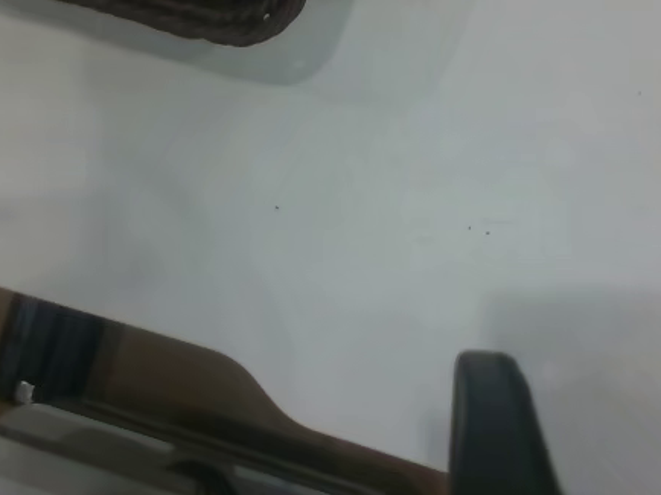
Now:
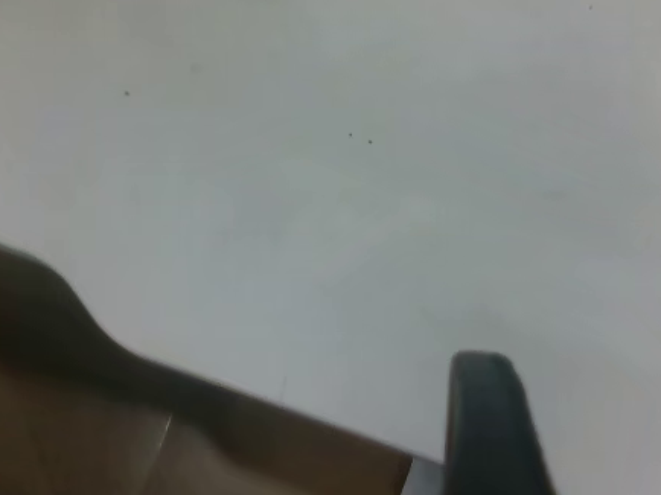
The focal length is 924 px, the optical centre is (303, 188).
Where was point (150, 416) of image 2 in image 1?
hidden
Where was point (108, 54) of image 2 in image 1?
[257, 174]
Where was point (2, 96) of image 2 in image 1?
[177, 221]
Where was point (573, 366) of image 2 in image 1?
out of view
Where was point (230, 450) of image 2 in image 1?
hidden
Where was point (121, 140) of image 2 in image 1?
[275, 251]
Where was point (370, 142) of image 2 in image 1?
[489, 234]
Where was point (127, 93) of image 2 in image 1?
[276, 207]
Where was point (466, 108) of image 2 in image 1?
[575, 195]
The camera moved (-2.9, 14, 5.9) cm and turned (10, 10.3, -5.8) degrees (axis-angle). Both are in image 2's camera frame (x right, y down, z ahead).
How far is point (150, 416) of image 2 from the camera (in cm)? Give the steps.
Match in image 1: hidden, so can't triangulate
Depth ≈ 133.2 cm
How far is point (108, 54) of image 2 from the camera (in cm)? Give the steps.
Match in image 1: (257, 174)
Lens distortion: small
Corrected for the turn = (257, 174) rotated by (-10, -10.3, 5.8) degrees = (79, 325)
Shift in y = 325 - 54 = 271 px
Pixels from centre = 325 - 188 = 137 px
Depth = (focal length * move down - pixels from centre * move ahead) / shift = (924 * 14 - 137 * 5.9) / 271 = (12936 - 808.3) / 271 = 12127.7 / 271 = 44.8 cm
